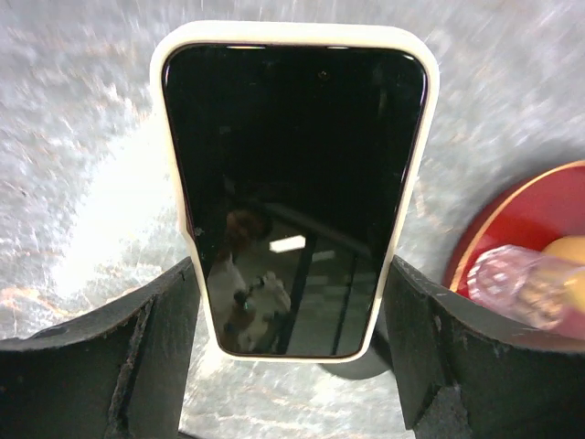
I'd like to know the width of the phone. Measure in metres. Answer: 0.077 m
